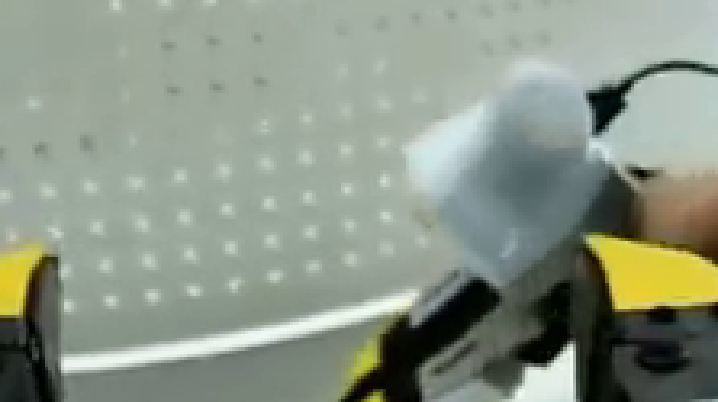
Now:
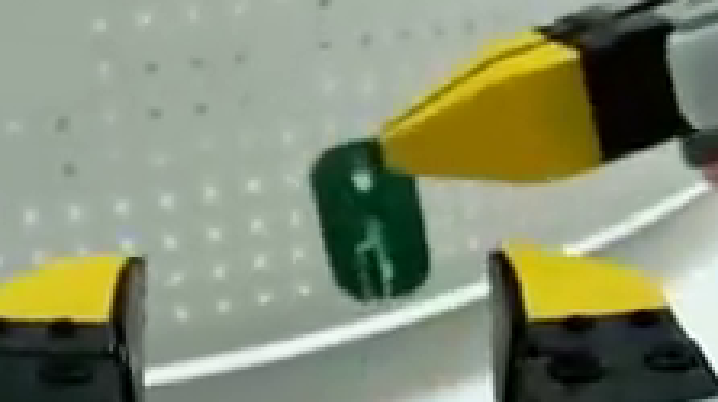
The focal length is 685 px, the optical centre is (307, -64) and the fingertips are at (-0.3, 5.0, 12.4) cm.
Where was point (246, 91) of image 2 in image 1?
[262, 72]
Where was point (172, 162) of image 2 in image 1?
[188, 140]
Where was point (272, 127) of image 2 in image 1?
[288, 107]
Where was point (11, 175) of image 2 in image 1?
[30, 150]
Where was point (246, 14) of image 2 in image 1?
out of view
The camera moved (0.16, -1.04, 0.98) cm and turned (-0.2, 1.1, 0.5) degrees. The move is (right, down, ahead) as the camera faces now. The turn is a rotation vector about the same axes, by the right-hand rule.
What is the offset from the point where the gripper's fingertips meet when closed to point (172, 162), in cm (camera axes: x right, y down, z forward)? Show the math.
In image 1: (188, 140)
Lens distortion: too large to triangulate
Depth ≈ 36.0 cm
Right of the camera ≈ -7.5 cm
Down from the camera ≈ 12.5 cm
From the fingertips = (right, down, depth) - fingertips = (-7.5, 12.5, 36.0) - (-0.3, 5.0, 12.4) = (-7.2, 7.5, 23.6) cm
Would closing now pinch that exact spot? no
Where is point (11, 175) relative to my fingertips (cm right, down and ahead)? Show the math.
In image 1: (30, 150)
Lens distortion: too large to triangulate
Depth ≈ 32.7 cm
Right of the camera ≈ -15.9 cm
Down from the camera ≈ 12.8 cm
From the fingertips = (right, down, depth) - fingertips = (-15.9, 12.8, 32.7) - (-0.3, 5.0, 12.4) = (-15.6, 7.8, 20.3) cm
Would closing now pinch that exact spot? no
